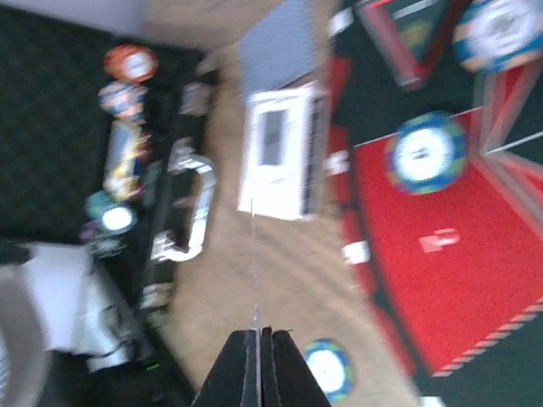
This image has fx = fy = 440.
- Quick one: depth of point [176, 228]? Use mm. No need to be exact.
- 442 mm
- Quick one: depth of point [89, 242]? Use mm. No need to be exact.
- 570 mm
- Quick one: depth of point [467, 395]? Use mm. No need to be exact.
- 220 mm
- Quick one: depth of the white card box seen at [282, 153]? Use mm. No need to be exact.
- 307 mm
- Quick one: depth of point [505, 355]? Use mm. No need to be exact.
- 207 mm
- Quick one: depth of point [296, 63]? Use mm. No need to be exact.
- 326 mm
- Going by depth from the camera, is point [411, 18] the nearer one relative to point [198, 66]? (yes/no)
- yes
